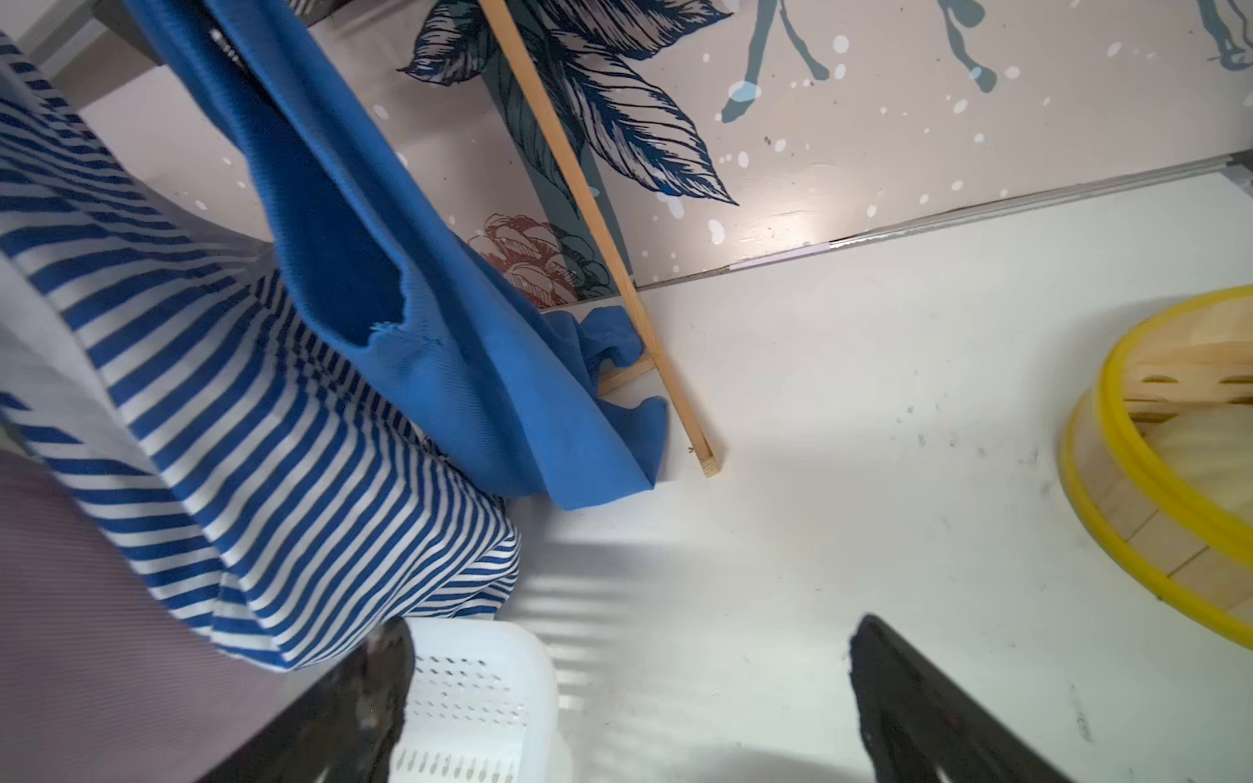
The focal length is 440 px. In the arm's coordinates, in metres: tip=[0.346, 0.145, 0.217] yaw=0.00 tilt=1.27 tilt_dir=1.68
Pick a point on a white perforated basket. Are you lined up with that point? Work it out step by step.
White perforated basket: pixel (480, 708)
Spot straight below the gripper: (755, 772)
Error right in the image ≈ -0.150 m
Error up in the image ≈ 0.028 m
Image right, in the arm's axes = (cos(yaw), sin(yaw)) = (cos(0.00), sin(0.00)) = (1.000, 0.000)
Image up, in the arm's axes = (-sin(yaw), cos(yaw)) = (0.000, 1.000)
Move = error right × image right + error up × image up = -0.150 × (1.000, 0.000) + 0.028 × (0.000, 1.000) = (-0.150, 0.028) m
Target = tip + move = (0.346, 0.145) + (-0.150, 0.028) = (0.196, 0.173) m
Length of the move = √((-0.150)² + 0.028²) = 0.153 m
Lined up (within 0.02 m)? 0.153 ≥ 0.02, so no
